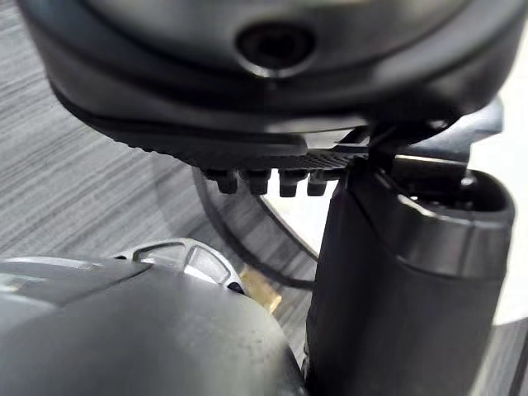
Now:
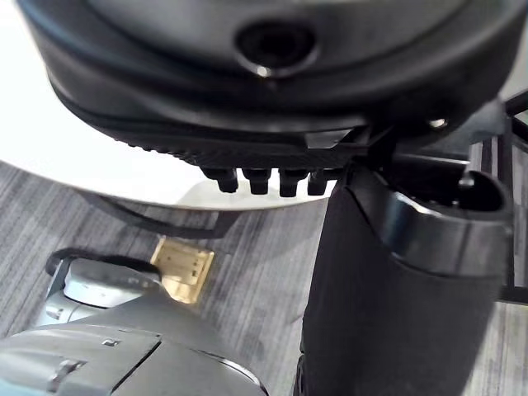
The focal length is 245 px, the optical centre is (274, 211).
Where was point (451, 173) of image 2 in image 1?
on the gripper
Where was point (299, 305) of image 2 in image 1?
hidden
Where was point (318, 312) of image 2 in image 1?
on the gripper
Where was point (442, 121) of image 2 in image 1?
moved
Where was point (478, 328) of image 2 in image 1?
on the gripper
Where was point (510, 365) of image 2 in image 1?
out of view
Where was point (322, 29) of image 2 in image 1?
on the gripper
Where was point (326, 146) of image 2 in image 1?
on the gripper
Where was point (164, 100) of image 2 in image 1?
on the gripper
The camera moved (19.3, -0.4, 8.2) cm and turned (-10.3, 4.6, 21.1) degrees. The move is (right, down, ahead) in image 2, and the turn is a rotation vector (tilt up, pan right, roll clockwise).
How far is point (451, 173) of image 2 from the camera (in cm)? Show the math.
Match in image 1: it moves with the camera, so can't triangulate
Estimated depth ≈ 5.2 cm
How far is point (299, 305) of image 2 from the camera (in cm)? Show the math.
Match in image 1: hidden, so can't triangulate
Estimated depth ≈ 72.4 cm
